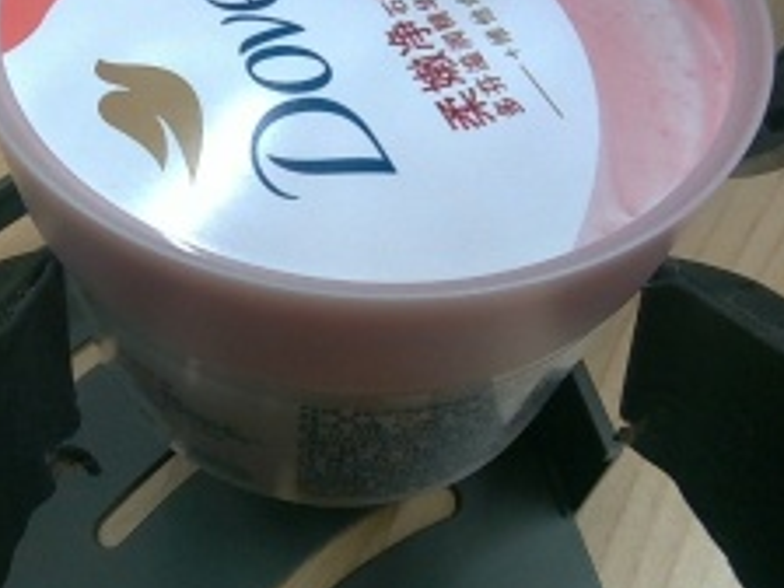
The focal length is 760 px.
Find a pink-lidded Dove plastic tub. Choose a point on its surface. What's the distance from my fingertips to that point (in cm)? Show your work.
Where the fingertips would meet: at (345, 324), depth: about 11.4 cm
Pink-lidded Dove plastic tub: at (376, 78), depth: about 7.5 cm
Ahead = object depth - fingertip depth = 7.5 - 11.4 = -3.9 cm
Right of the fingertips: about 0.0 cm
Down from the fingertips: about -2.7 cm
Distance = sqrt(ahead^2 + right^2 + down^2) = sqrt((-3.9)^2 + 0.0^2 + (-2.7)^2) = 4.7 cm
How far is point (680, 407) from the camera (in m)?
0.08
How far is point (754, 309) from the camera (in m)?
0.07
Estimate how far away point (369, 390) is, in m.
0.08
